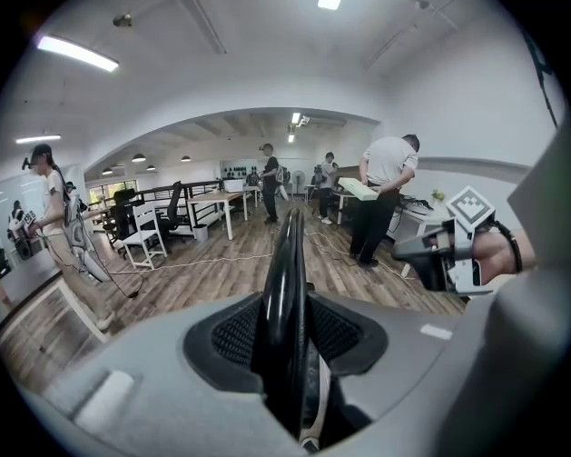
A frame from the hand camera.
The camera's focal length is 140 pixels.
**Please report the distance between the lens and pixel (x=225, y=193). I need it in feet. Number only.**
8.7

**Is it more than 10 ft from the camera to pixel (x=317, y=113)?**
No

**What's the distance to pixel (x=307, y=236) from the camera position? I need it in feet. Number only.**
8.3

